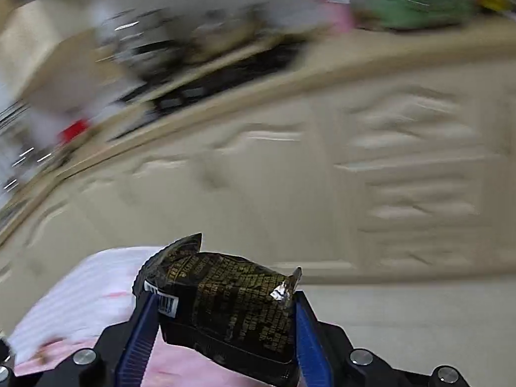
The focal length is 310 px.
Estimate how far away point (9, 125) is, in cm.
156.5
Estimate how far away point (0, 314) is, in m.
1.030
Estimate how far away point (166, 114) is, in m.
0.959
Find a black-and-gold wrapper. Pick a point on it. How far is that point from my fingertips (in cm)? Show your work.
Where the fingertips would meet: at (226, 307), depth: about 12.9 cm
Black-and-gold wrapper: at (227, 309), depth: about 11.7 cm
Ahead = object depth - fingertip depth = 11.7 - 12.9 = -1.2 cm
Right of the fingertips: about 0.0 cm
Down from the fingertips: about -0.3 cm
Total distance = sqrt(ahead^2 + right^2 + down^2) = sqrt((-1.2)^2 + 0.0^2 + (-0.3)^2) = 1.2 cm
